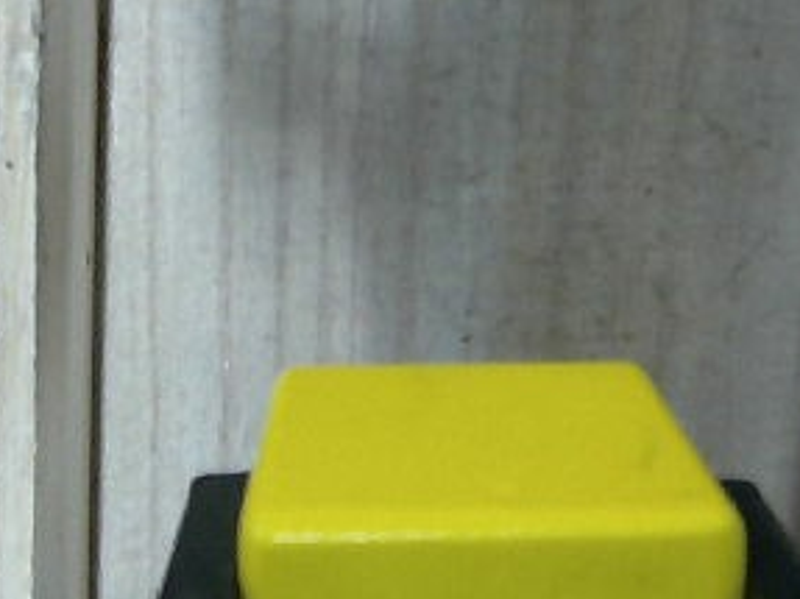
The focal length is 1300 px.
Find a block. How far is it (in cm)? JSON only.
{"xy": [491, 550], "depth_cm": 13.0}
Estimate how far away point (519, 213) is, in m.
0.24
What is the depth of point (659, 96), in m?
0.24
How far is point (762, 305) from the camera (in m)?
0.25
